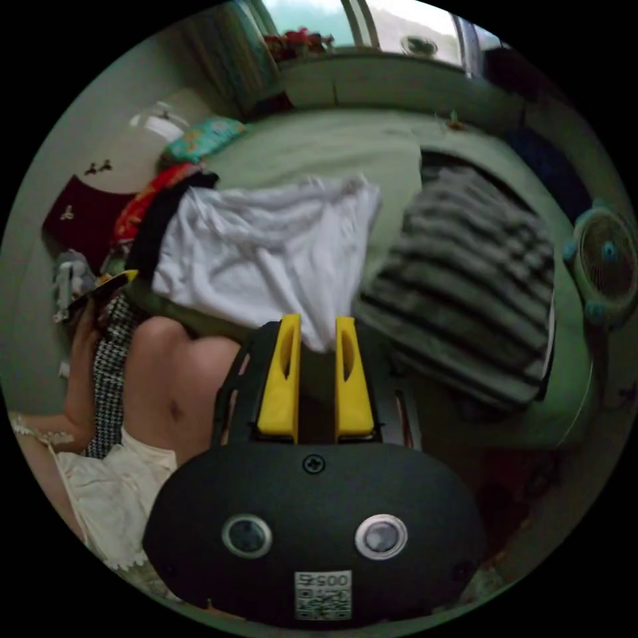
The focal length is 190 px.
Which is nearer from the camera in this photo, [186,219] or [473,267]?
[473,267]

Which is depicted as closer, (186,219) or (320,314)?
(320,314)

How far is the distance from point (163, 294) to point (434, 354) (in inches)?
26.27

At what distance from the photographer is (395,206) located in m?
0.338

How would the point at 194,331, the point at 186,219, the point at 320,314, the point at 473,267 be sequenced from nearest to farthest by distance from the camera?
the point at 473,267 < the point at 320,314 < the point at 194,331 < the point at 186,219

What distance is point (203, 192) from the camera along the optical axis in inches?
17.90

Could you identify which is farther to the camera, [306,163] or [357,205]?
[306,163]

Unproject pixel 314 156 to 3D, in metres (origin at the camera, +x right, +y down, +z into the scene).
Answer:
(-0.007, -0.534, 0.454)

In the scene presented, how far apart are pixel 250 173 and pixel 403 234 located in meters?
0.596

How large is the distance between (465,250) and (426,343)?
5.10 inches

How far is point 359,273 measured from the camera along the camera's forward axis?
0.978ft

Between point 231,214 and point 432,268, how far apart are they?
21.36 inches

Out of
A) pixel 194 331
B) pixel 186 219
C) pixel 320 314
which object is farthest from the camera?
pixel 186 219

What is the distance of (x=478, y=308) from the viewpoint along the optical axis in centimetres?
17.1

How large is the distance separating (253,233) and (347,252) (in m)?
0.258

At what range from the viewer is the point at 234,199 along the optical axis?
0.482 metres

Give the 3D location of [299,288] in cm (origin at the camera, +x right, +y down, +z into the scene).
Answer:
(-3.1, -6.1, 32.4)

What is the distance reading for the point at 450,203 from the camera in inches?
7.52

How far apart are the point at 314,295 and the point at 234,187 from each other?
52.6 cm

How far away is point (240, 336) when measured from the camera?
348 millimetres

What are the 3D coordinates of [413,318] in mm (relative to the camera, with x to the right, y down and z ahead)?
(119, -6, 211)

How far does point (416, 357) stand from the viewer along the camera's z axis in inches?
8.09

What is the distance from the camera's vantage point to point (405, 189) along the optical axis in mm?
353
